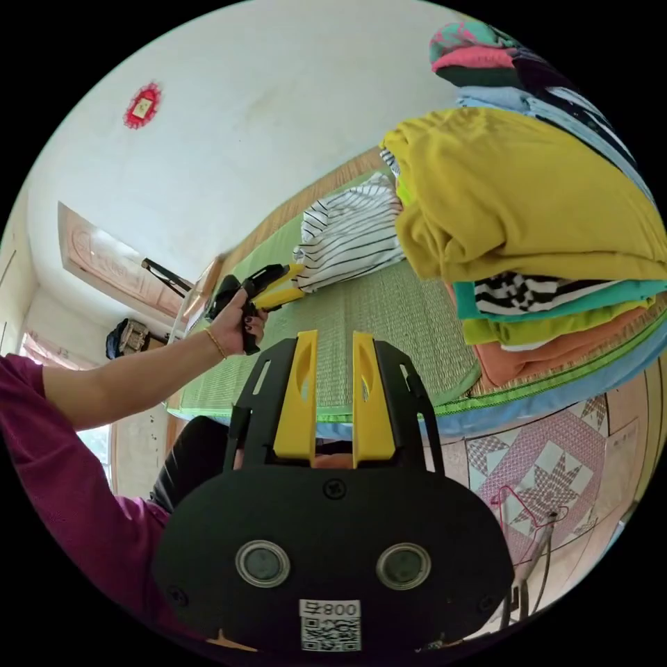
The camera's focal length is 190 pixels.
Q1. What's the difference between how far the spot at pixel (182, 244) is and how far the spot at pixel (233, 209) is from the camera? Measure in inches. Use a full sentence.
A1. The depth of the spot at pixel (182, 244) exceeds that of the spot at pixel (233, 209) by 6.3 in.

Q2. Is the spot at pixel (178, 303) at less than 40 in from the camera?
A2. No.

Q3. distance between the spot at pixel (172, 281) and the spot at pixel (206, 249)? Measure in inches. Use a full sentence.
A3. The actual distance between the spot at pixel (172, 281) and the spot at pixel (206, 249) is close to 22.7 in.

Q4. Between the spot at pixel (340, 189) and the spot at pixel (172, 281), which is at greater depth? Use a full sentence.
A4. Between the spot at pixel (340, 189) and the spot at pixel (172, 281), the object deeper in the scene is the spot at pixel (172, 281).

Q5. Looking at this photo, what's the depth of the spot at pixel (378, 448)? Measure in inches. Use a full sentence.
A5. From the viewpoint of this photo, the spot at pixel (378, 448) is 2.4 in away.

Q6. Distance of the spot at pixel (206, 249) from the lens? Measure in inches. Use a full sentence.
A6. The z-distance from the camera to the spot at pixel (206, 249) is 49.7 in.

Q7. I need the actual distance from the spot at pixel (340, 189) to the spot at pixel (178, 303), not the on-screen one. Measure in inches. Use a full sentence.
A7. Measured point to point, the spot at pixel (340, 189) and the spot at pixel (178, 303) are 98.6 in apart.

